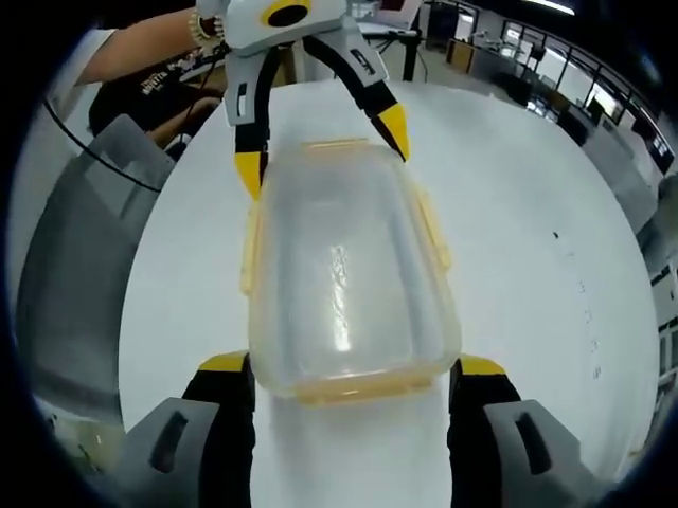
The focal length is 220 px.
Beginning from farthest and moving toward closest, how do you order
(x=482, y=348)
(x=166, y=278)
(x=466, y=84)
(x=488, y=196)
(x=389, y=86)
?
(x=466, y=84), (x=389, y=86), (x=488, y=196), (x=166, y=278), (x=482, y=348)

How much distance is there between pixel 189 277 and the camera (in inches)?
7.56

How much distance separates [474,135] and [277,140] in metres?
0.334

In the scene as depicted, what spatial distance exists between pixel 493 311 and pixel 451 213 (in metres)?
0.113

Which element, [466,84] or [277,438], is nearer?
[277,438]

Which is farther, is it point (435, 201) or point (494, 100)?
point (494, 100)

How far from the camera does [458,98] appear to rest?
0.401 m

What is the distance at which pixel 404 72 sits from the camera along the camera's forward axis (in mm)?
554

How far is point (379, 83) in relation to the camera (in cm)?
12.8

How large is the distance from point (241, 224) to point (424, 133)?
29.5cm

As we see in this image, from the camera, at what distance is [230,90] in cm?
11.3

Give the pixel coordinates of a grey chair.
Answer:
[74,265]

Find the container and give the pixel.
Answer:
[340,286]

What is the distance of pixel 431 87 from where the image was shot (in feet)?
1.407

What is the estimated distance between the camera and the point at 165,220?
9.08 inches

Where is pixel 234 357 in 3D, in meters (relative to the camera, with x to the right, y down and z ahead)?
(-0.056, 0.049, 0.093)

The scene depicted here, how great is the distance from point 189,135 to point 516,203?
2.936 feet

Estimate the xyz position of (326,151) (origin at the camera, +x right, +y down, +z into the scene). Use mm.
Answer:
(-18, -87, 168)

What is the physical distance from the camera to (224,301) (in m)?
0.182
